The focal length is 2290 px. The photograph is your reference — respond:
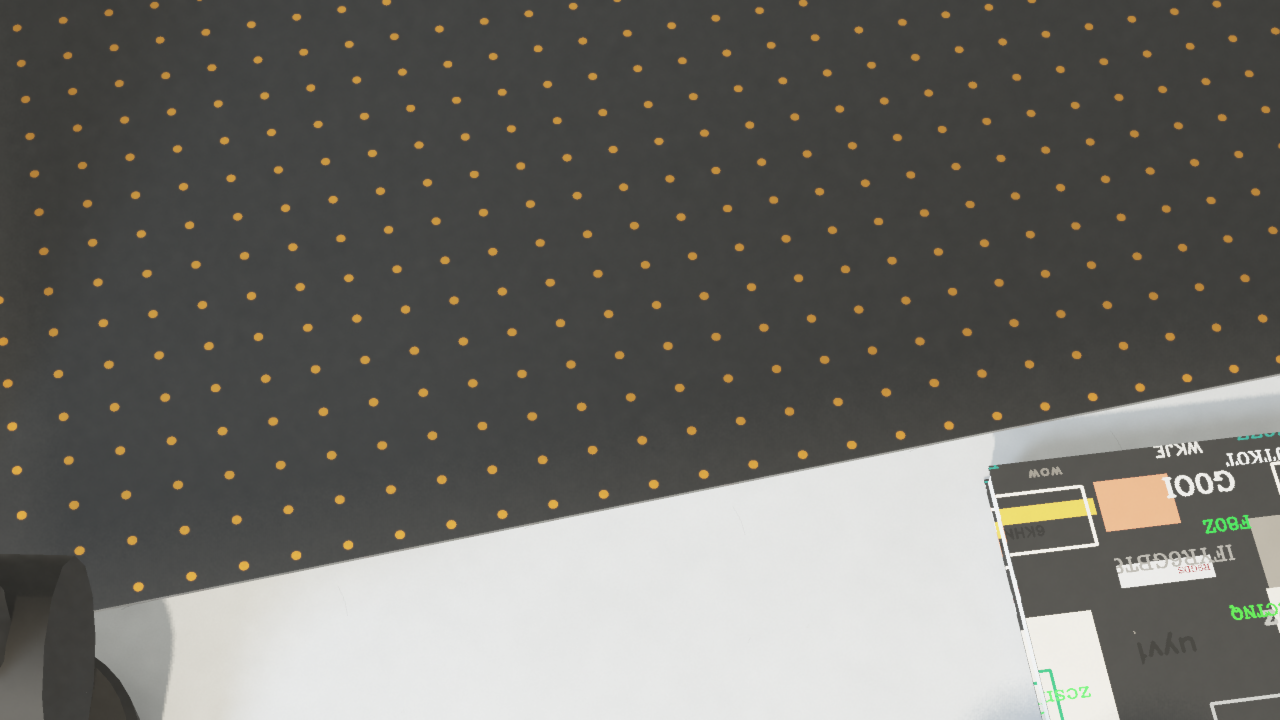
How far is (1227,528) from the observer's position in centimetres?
101.2

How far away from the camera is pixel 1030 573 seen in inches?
39.34

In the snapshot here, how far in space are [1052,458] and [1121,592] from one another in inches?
2.77

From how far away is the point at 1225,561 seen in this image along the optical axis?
3.293ft

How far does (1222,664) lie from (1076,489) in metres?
0.10

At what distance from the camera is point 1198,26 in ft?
7.31

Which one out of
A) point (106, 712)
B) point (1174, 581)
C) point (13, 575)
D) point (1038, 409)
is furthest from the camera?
point (1038, 409)

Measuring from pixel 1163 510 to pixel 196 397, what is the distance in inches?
45.71

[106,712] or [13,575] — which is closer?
[13,575]

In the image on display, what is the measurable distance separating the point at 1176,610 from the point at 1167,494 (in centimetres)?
5.7

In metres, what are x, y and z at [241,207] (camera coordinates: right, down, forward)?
(-0.366, -0.140, 2.101)

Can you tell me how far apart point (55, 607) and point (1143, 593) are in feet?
1.52

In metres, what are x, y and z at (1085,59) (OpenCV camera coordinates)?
(0.430, -0.290, 2.206)

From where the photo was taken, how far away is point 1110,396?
201.3 centimetres

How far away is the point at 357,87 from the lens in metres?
2.17

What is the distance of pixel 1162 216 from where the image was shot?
2113mm

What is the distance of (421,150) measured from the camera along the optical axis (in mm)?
2138

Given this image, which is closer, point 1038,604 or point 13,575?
point 13,575

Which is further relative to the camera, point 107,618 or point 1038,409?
point 1038,409

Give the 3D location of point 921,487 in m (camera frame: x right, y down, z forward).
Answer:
(0.127, 0.058, 1.036)

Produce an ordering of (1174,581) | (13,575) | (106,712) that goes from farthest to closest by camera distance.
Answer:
(1174,581), (106,712), (13,575)

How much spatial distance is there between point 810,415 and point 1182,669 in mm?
1028

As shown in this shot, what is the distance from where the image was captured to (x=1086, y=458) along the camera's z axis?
3.377 feet
